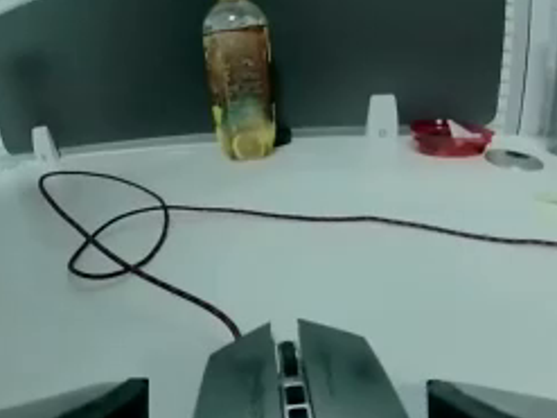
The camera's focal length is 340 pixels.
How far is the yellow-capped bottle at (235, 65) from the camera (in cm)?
37.7
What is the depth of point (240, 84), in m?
0.354
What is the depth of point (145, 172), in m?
0.393
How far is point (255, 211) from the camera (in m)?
0.278
